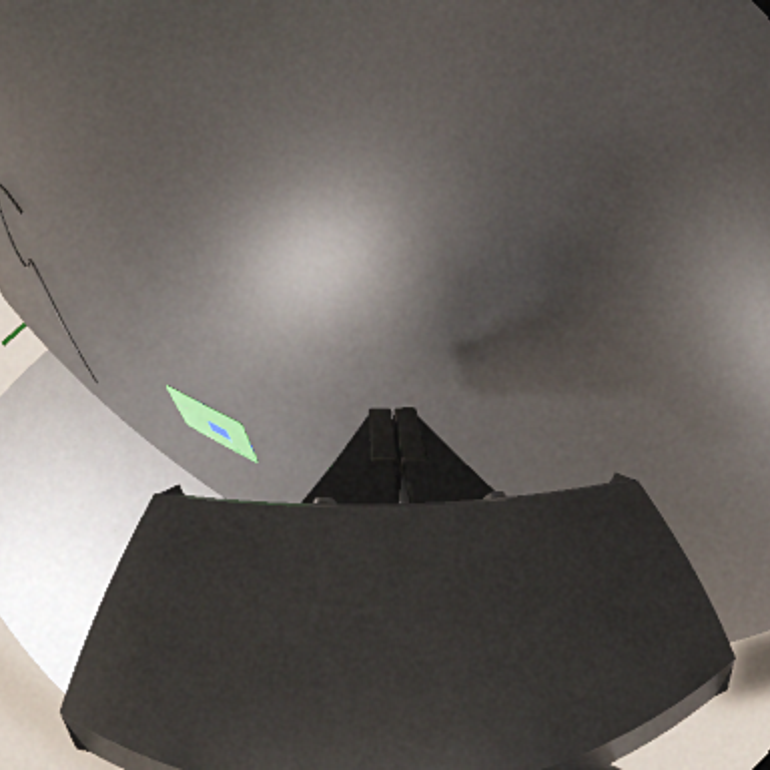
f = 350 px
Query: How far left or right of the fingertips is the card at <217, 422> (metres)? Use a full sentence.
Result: With respect to the gripper tips, the lateral displacement of the card at <217, 422> is 0.118 metres left.
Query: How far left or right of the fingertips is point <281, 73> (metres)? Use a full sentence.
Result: With respect to the gripper tips, the lateral displacement of point <281, 73> is 0.033 metres left.
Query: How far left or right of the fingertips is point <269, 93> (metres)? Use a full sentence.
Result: With respect to the gripper tips, the lateral displacement of point <269, 93> is 0.037 metres left.
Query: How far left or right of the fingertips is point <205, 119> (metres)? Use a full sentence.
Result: With respect to the gripper tips, the lateral displacement of point <205, 119> is 0.063 metres left.
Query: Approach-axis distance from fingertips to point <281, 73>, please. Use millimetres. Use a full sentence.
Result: The forward distance from the fingertips along the approach axis to point <281, 73> is 12 millimetres.
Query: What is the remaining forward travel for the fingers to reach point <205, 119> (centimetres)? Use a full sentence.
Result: Counting only the direction the gripper points, point <205, 119> is ahead of the jaw tips by 2.9 centimetres.
